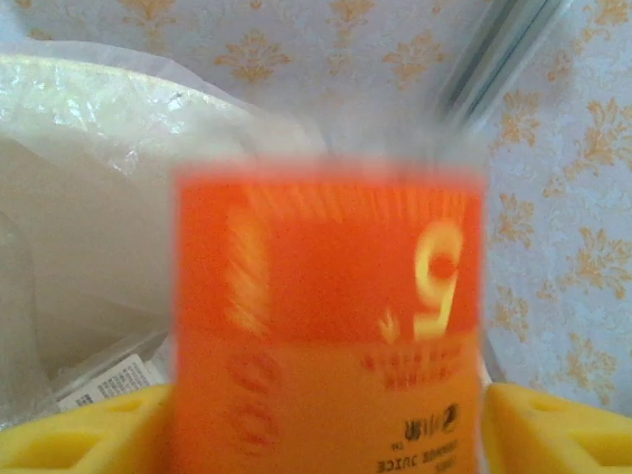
Q1. Say how the jaws should travel, in their own frame, to arrive at the blurred orange bottle at column 329, row 342.
A. left 0.001 m / down 0.032 m / back 0.019 m
B. left 0.001 m / up 0.032 m / back 0.019 m
A1. B

